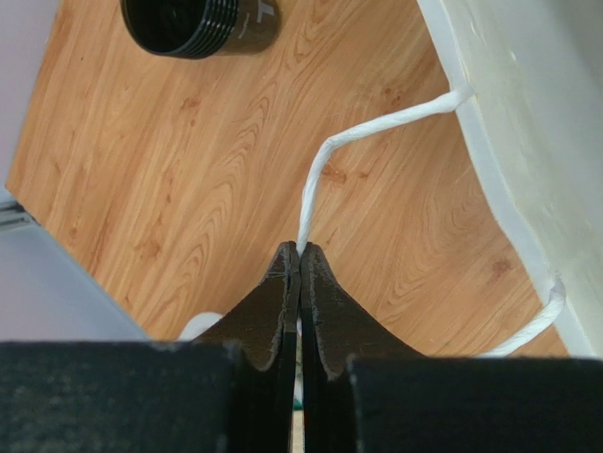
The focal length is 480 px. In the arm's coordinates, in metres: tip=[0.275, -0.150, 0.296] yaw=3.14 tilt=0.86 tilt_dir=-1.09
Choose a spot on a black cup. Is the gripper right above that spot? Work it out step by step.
Black cup: at (207, 23)
Where the gripper would land: (463, 176)
Offset right in the image ≈ -0.163 m
Offset up in the image ≈ 0.114 m
Image right, in the arm's axes = (cos(yaw), sin(yaw)) = (cos(3.14), sin(3.14)) = (-1.000, 0.002)
Image up, in the arm's axes = (-sin(yaw), cos(yaw)) = (-0.002, -1.000)
Move = offset right × image right + offset up × image up = -0.163 × (-1.000, 0.002) + 0.114 × (-0.002, -1.000) = (0.163, -0.114) m
Goal = tip + move = (0.275, -0.150) + (0.163, -0.114) = (0.438, -0.264) m
Distance to move = √(0.163² + (-0.114)²) = 0.199 m
Lined up (within 0.02 m)? 0.199 ≥ 0.02, so no
